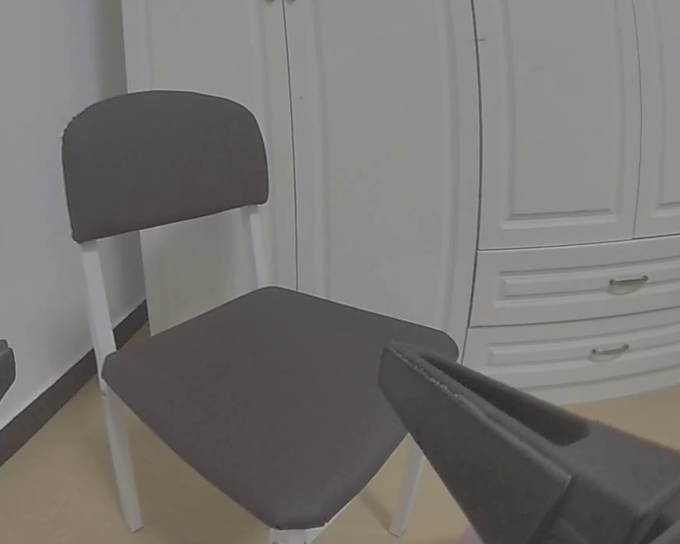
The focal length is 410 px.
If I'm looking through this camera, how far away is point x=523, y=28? Approximately 76.0 centimetres
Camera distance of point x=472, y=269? Approximately 95.6 centimetres
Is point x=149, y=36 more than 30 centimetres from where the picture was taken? Yes
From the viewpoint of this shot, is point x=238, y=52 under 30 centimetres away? No
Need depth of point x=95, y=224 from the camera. Approximately 46.4 centimetres
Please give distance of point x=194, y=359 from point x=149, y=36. Approximately 72.2 centimetres
